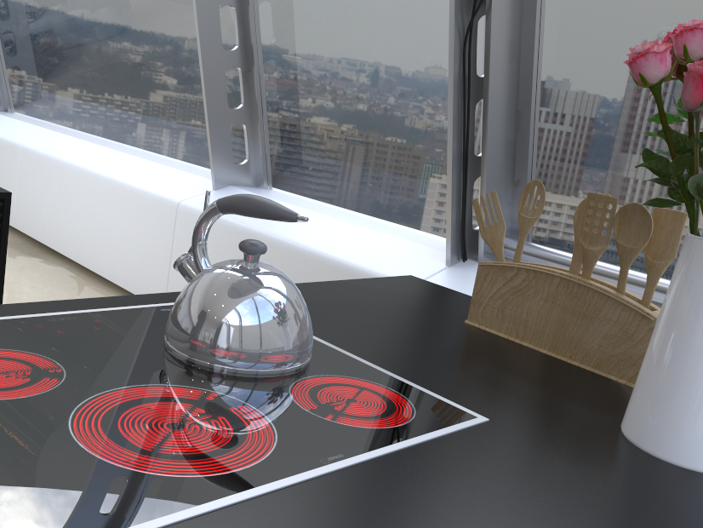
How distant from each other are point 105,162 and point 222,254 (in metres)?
1.45

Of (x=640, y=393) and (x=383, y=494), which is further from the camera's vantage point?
(x=640, y=393)

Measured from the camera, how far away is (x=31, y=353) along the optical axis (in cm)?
96

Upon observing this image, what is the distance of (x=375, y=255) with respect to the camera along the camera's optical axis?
10.00 feet

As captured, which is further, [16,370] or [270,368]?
[270,368]

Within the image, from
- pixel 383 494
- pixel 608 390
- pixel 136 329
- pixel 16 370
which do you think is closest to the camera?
pixel 383 494

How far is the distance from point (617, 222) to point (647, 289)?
0.12 meters

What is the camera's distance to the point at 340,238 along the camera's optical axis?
3221 mm

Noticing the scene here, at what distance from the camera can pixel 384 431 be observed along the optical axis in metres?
0.92

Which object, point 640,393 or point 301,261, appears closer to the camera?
point 640,393

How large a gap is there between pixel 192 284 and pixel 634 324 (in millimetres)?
729

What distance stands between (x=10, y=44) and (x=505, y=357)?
5869 millimetres

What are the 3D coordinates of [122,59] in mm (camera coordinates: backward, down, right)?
(-4771, -1319, -1472)

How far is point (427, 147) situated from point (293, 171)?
930mm

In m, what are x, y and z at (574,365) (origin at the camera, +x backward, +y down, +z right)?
(-1.34, 0.18, 0.39)

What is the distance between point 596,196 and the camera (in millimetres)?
1329

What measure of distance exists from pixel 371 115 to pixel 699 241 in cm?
251

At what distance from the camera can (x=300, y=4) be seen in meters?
3.48

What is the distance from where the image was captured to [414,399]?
104cm

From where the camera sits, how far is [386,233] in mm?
3248

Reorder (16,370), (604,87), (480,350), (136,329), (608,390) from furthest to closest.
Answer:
1. (604,87)
2. (480,350)
3. (608,390)
4. (136,329)
5. (16,370)

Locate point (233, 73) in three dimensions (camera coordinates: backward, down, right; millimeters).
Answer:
(-3996, -1020, -632)

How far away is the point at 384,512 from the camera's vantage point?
740mm
